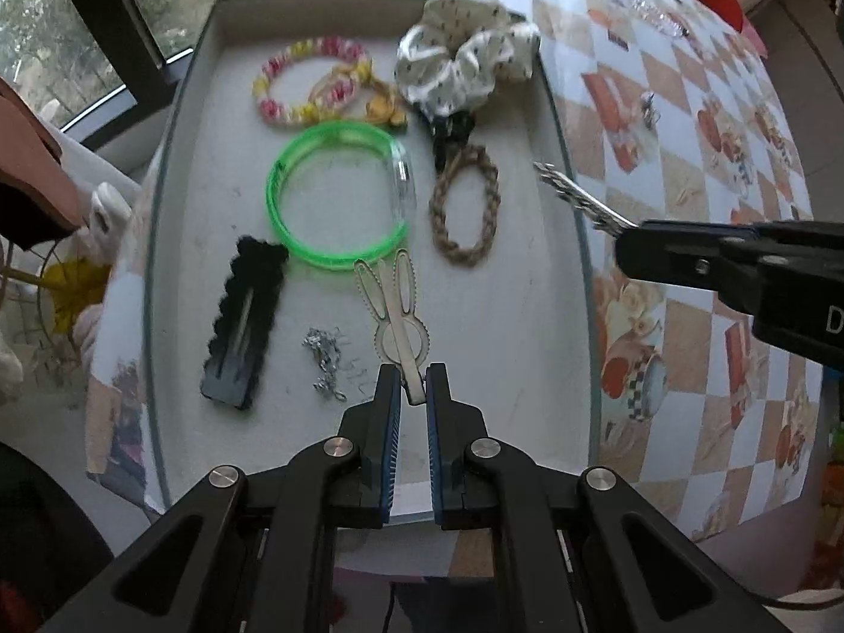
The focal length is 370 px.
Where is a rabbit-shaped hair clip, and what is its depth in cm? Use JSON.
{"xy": [388, 290], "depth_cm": 13.3}
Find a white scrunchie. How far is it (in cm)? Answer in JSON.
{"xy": [465, 44], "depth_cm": 20.1}
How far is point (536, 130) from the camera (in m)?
0.212
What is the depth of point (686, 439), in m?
0.206
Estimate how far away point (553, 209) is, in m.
0.203
